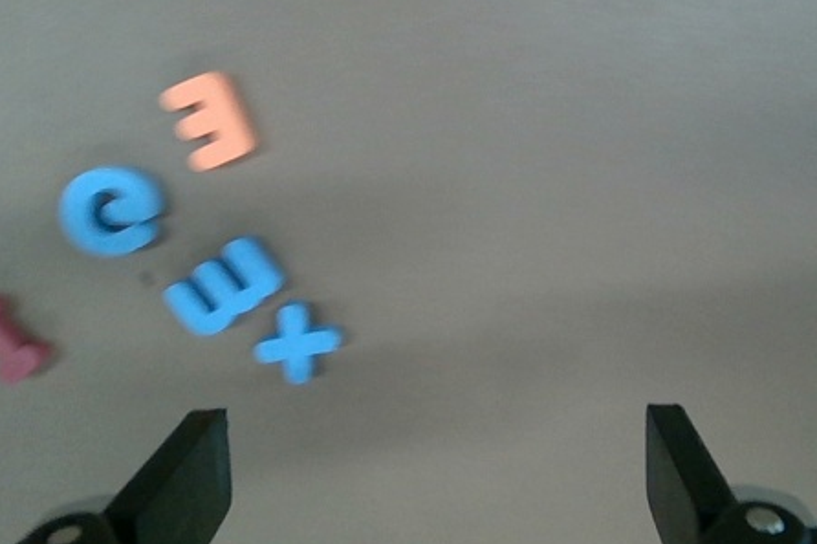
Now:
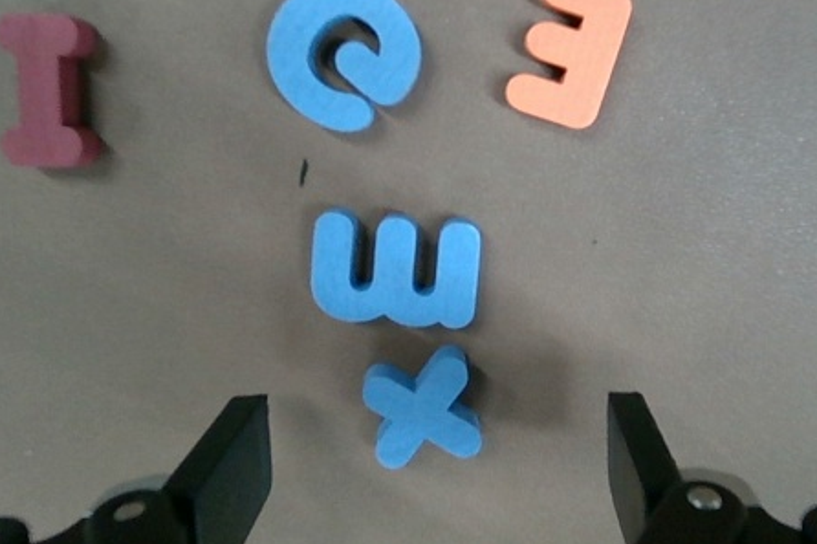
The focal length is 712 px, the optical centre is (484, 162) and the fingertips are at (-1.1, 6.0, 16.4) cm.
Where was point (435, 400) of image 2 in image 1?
[297, 333]
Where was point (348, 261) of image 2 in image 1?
[195, 302]
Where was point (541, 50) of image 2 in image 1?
[193, 133]
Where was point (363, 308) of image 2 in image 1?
[223, 318]
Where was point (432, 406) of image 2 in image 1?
[299, 337]
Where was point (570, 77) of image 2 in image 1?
[222, 133]
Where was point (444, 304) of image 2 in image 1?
[259, 285]
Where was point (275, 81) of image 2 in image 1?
[90, 251]
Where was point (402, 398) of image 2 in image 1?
[280, 344]
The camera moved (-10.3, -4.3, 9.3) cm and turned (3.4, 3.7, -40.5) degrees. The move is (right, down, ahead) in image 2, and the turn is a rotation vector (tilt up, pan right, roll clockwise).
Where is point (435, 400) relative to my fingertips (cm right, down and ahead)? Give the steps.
Match in image 1: (297, 333)
Lens distortion: small
Corrected for the turn = (297, 333) rotated by (-3.4, -3.7, 40.5) degrees = (165, 194)
Disparity in x = 165 − 435 = -270 px
Pixels from centre = 165 − 484 = -319 px
Depth = (focal length × move right − pixels from centre × move ahead) ÷ disparity = (712 × (-10.3) − (-319) × 9.3) ÷ (-270) = (-7333.6 − (-2966.7)) ÷ (-270) = -4366.9 ÷ (-270) = 16.2 cm
Right of the camera = (x − centre x) × depth ÷ focal length = (435 − 484) × 16.2 ÷ 712 = -1.1 cm
Down from the camera = (y − centre y) × depth ÷ focal length = (400 − 162) × 16.2 ÷ 712 = 5.4 cm
Offset = (right, down, depth) − fingertips = (-1.1, 5.4, 16.2) − (-1.1, 6.0, 16.4) = (0.0, -0.6, -0.2) cm
Would the fingertips close on that exact spot? yes
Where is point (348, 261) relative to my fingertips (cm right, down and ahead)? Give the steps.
Match in image 1: (195, 302)
Lens distortion: small
Corrected for the turn = (195, 302) rotated by (-3.4, -3.7, 40.5) degrees = (105, 101)
Disparity in x = 105 − 348 = -243 px
Pixels from centre = 105 − 484 = -379 px
Depth = (focal length × move right − pixels from centre × move ahead) ÷ disparity = (712 × (-10.3) − (-379) × 9.3) ÷ (-243) = (-7333.6 − (-3524.7)) ÷ (-243) = -3808.9 ÷ (-243) = 15.7 cm
Right of the camera = (x − centre x) × depth ÷ focal length = (348 − 484) × 15.7 ÷ 712 = -3.0 cm
Down from the camera = (y − centre y) × depth ÷ focal length = (261 − 162) × 15.7 ÷ 712 = 2.2 cm
Offset = (right, down, depth) − fingertips = (-3.0, 2.2, 15.7) − (-1.1, 6.0, 16.4) = (-1.9, -3.8, -0.7) cm
Would the fingertips close on that exact spot? no
